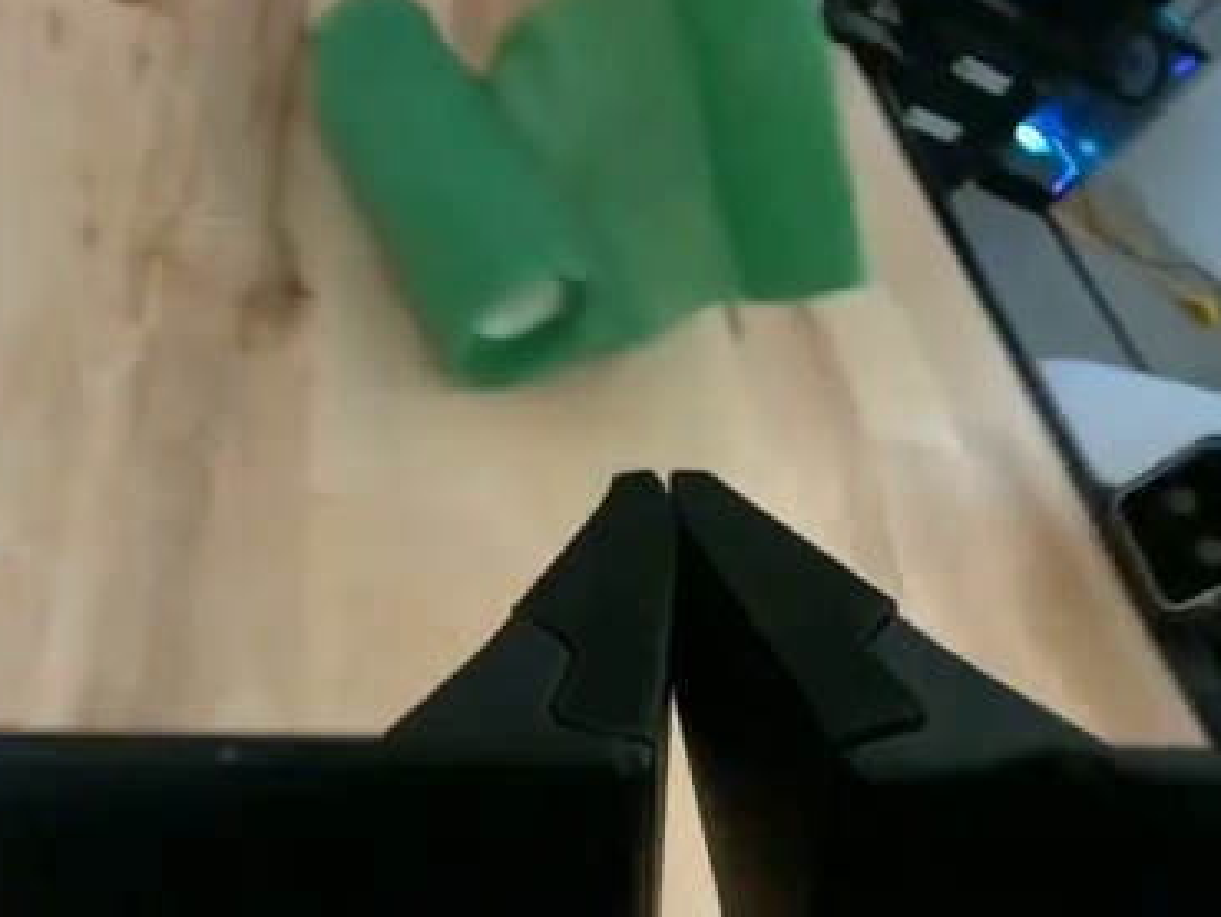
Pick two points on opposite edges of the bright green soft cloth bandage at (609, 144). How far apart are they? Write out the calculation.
Real span ≈ 12.2 cm
Endpoints: (362, 207), (830, 89)
Span in the image = √((830 − 362)² + (207 − 89)²) = 483 px
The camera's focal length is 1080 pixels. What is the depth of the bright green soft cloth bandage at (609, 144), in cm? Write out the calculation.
Distance = focal length × real span / span in the image = 1080 × 12.2 / 483 = 27.3 cm
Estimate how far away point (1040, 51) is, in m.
0.692
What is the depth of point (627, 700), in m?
0.061
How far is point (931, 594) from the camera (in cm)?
29.5
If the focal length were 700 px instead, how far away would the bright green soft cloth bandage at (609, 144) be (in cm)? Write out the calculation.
Distance = focal length × real span / span in the image = 700 × 12.2 / 483 = 17.7 cm
